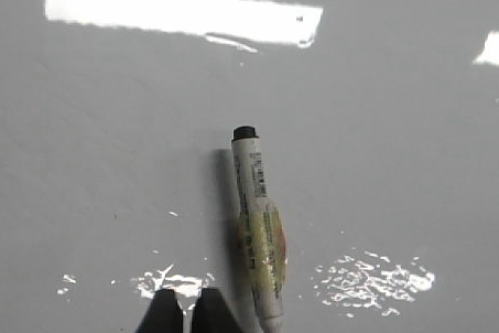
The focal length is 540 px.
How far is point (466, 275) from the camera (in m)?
0.346
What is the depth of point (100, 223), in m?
0.286
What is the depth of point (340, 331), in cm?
31.4
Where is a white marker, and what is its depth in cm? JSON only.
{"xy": [259, 219], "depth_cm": 29.3}
